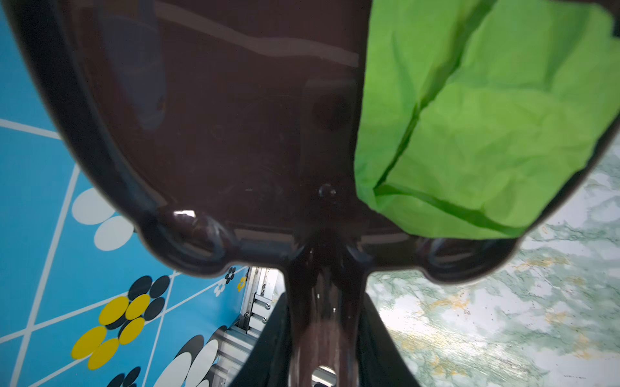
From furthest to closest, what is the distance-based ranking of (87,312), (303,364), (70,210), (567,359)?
(567,359)
(87,312)
(70,210)
(303,364)

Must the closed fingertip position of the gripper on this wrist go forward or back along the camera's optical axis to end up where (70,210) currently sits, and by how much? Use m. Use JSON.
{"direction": "forward", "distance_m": 0.096}

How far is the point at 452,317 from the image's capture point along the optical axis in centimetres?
38.1

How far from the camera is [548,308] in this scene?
1.154 feet

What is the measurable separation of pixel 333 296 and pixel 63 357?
12.26 inches

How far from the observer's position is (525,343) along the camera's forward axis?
35.6 cm

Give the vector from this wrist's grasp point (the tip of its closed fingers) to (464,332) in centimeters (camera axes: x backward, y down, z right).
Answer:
(-28.1, 19.5, 24.6)

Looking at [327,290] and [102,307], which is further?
[102,307]

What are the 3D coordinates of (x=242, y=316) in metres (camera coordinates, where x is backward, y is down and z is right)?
(-0.492, 0.289, -0.183)

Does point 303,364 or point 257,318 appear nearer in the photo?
point 303,364

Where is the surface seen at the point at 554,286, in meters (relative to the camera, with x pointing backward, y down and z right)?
(-0.351, 0.162, 0.375)

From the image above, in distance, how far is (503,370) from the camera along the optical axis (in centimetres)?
36.0

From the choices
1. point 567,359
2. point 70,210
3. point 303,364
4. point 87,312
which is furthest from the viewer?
point 567,359

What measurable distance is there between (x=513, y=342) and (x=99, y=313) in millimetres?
580

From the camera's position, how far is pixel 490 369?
1.196 ft

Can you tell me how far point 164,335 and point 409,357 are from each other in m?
0.405

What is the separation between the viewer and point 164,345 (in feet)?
1.061

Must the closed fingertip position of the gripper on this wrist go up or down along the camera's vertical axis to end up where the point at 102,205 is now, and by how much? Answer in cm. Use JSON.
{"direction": "up", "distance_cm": 2.8}

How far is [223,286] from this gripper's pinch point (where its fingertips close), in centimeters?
42.2

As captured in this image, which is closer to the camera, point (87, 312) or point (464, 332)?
point (87, 312)

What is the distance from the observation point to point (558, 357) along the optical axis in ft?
1.132

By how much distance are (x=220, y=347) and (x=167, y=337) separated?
186 mm

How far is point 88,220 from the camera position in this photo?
204 millimetres

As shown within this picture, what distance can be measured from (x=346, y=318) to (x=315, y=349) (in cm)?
1.2

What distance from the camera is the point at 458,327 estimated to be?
37.8 cm

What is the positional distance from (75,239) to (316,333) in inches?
10.15

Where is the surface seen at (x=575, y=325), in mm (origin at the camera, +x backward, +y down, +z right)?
(-342, 216, 398)
